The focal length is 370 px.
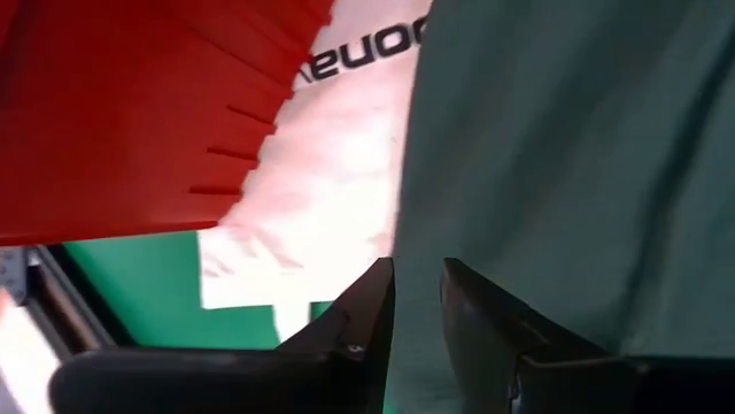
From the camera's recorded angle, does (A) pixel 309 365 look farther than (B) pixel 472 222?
No

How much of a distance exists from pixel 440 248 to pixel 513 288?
0.053 metres

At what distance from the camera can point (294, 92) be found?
0.303 metres

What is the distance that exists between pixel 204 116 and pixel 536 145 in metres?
0.211

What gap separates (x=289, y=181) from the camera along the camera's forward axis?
11.91 inches

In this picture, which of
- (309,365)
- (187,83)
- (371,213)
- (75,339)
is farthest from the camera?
(75,339)

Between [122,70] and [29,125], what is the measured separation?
4.4 centimetres

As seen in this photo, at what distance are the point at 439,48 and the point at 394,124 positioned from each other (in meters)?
0.059

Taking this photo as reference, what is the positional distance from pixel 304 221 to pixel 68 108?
165 mm

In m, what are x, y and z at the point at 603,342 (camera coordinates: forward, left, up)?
(0.221, -0.139, -0.079)

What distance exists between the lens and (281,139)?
0.307 meters

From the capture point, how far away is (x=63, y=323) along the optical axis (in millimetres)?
390

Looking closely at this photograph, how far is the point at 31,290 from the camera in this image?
0.401 meters

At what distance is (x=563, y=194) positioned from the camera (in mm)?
230

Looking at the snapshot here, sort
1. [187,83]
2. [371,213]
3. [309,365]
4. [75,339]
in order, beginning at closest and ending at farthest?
[309,365]
[187,83]
[371,213]
[75,339]

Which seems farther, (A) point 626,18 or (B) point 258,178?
(B) point 258,178

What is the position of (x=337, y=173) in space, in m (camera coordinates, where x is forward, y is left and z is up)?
(0.287, 0.026, 0.029)

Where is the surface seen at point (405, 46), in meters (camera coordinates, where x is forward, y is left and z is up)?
(0.270, -0.026, 0.119)

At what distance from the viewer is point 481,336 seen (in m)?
0.070

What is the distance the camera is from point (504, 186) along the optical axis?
24.0cm

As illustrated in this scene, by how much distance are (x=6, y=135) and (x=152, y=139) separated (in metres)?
0.065

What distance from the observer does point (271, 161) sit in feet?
1.017
